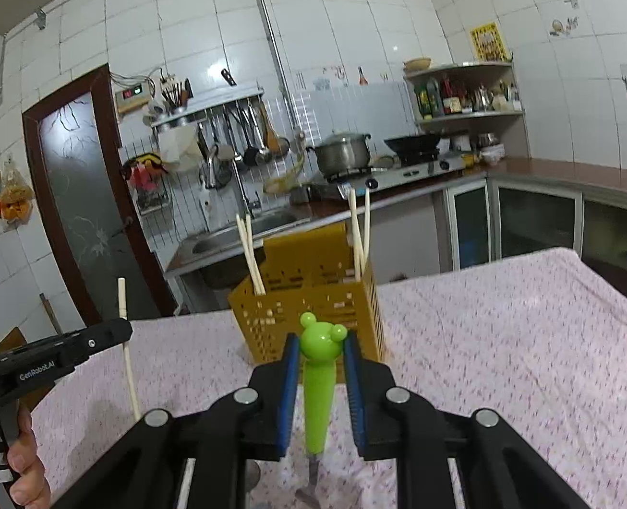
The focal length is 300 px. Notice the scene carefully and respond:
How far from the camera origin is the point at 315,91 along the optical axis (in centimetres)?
146.9

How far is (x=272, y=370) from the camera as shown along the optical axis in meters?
0.093

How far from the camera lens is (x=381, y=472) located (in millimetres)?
194

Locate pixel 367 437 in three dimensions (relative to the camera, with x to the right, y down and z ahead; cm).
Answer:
(1.3, 4.6, 6.3)

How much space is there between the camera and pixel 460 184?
121.8 cm

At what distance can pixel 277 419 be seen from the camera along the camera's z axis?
2.76 inches

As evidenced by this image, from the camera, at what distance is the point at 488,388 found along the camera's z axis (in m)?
0.236

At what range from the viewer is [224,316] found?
54.5 cm

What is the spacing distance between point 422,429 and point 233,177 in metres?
1.511

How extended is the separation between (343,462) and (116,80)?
1.783 meters

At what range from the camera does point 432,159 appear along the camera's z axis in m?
1.288

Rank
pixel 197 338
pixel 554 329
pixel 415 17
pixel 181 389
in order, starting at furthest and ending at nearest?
pixel 415 17 > pixel 197 338 > pixel 181 389 > pixel 554 329

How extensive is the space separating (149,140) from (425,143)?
1.390 m

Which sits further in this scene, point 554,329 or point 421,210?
point 421,210

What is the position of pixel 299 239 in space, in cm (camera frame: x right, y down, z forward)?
(-1.7, -1.7, 34.5)

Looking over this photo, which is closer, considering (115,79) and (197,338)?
(197,338)

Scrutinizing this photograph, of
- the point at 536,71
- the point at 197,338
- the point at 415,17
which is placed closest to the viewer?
the point at 197,338

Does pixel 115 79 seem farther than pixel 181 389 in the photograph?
Yes

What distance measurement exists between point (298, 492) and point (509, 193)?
1.459 metres

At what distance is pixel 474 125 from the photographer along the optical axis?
1.702 meters

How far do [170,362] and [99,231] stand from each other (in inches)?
52.06

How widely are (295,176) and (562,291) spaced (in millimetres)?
1374

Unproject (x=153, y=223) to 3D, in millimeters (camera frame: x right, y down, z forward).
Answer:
(-840, -168, 1387)
